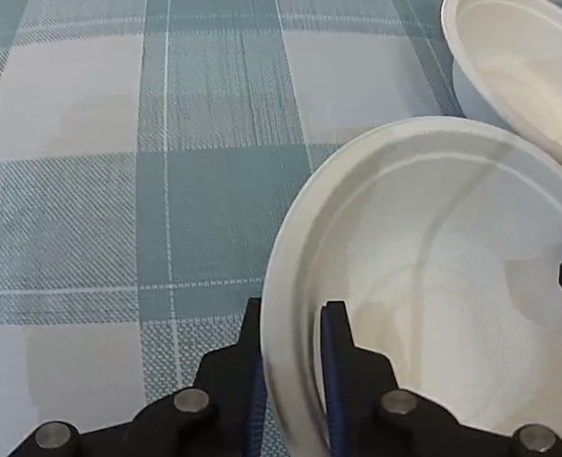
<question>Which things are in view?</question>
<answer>Two white bowls, a checked cloth, a black gripper</answer>
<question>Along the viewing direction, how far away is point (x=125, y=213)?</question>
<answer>19.8 cm</answer>
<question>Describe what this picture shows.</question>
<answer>A black gripper has its fingers on either side of the rim of a white bowl on a teal and white checked cloth, with part of another white bowl at the top right.</answer>
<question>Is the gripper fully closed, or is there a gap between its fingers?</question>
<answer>Partly open, around a rim</answer>
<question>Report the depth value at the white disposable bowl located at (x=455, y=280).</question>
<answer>18.0 cm</answer>
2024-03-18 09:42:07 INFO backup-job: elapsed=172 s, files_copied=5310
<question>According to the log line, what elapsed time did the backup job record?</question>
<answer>The backup job recorded an elapsed time of 172 s.</answer>
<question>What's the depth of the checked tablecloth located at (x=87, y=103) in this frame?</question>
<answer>21.9 cm</answer>
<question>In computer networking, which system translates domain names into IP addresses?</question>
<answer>DNS (Domain Name System)</answer>
